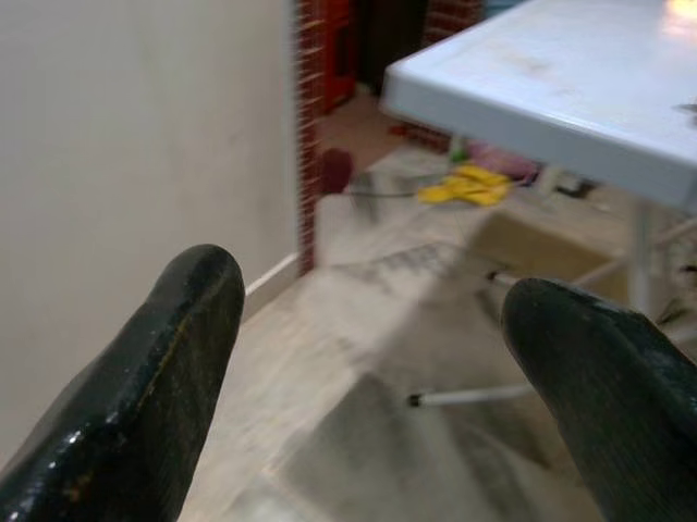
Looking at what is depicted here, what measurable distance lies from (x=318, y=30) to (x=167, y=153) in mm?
374

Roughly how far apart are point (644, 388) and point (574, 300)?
22 millimetres

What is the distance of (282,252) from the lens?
108.9 centimetres

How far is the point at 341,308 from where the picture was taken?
1114 millimetres

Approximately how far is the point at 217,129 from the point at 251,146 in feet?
0.280

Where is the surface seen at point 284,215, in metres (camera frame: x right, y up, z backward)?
(-0.149, 0.101, -1.029)

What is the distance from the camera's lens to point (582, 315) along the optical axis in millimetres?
78

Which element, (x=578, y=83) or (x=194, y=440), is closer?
(x=194, y=440)

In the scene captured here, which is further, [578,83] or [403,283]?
[403,283]

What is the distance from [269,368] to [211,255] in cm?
92.3

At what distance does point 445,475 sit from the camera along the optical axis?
84.4 cm

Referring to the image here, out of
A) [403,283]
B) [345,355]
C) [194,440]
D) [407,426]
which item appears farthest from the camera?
[403,283]

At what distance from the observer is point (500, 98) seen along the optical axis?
389 mm

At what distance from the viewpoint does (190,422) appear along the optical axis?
0.072 meters

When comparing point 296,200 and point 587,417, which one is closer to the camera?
point 587,417

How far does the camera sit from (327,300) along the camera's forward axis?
113.0 cm

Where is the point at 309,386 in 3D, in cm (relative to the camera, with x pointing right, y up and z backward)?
(-8.3, -27.4, -94.7)

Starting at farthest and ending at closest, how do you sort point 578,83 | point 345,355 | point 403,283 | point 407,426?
1. point 403,283
2. point 345,355
3. point 407,426
4. point 578,83

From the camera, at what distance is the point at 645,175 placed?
34.2 centimetres

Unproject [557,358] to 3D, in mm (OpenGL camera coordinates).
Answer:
(40, -19, -85)

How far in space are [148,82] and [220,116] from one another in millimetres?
154

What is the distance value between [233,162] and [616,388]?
0.832 m

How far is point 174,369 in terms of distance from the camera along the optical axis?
0.213ft
